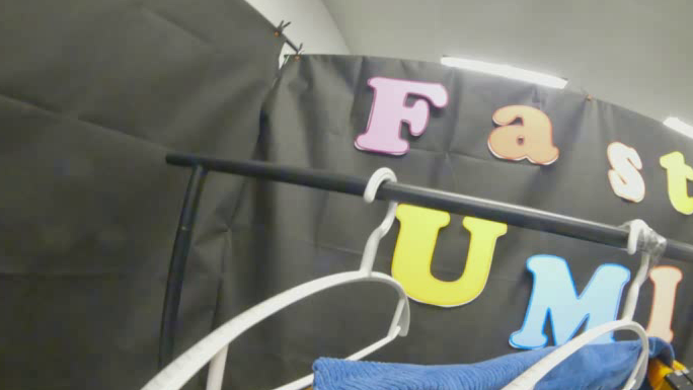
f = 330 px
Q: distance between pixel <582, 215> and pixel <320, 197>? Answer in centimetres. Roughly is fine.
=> 86 centimeters.
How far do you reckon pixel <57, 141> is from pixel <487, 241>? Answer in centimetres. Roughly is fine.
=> 115 centimeters.
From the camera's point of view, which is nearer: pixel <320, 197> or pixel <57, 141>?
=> Pixel <57, 141>.
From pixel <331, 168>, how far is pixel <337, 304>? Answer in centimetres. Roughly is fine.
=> 51 centimeters.
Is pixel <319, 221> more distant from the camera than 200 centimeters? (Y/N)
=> N.
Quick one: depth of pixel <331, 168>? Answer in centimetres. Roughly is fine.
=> 109 centimeters.
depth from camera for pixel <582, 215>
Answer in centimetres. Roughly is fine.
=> 82 centimeters.
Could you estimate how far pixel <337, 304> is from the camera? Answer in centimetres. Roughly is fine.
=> 88 centimeters.
